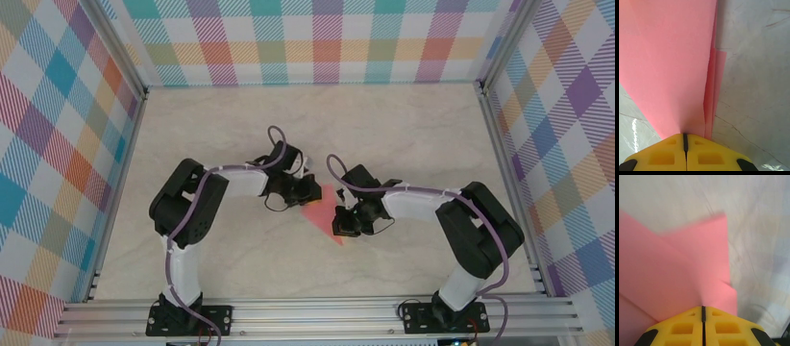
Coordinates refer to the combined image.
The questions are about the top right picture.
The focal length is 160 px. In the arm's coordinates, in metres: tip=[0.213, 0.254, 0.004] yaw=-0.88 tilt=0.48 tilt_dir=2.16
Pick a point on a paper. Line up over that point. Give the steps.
Paper: at (663, 60)
Where the gripper would land: (687, 141)
Gap right in the image ≈ -0.012 m
Gap up in the image ≈ 0.049 m
Image right, in the arm's axes = (cos(yaw), sin(yaw)) = (cos(-0.88), sin(-0.88)) = (0.637, -0.771)
Image up, in the arm's axes = (-sin(yaw), cos(yaw)) = (0.771, 0.637)
Move = gap right × image right + gap up × image up = -0.012 × (0.637, -0.771) + 0.049 × (0.771, 0.637) = (0.030, 0.040) m
Target = tip + move = (0.213, 0.254) + (0.030, 0.040) = (0.243, 0.294) m
Length of the move = √(0.030² + 0.040²) = 0.050 m
Lined up already (within 0.02 m)? 0.050 ≥ 0.02, so no
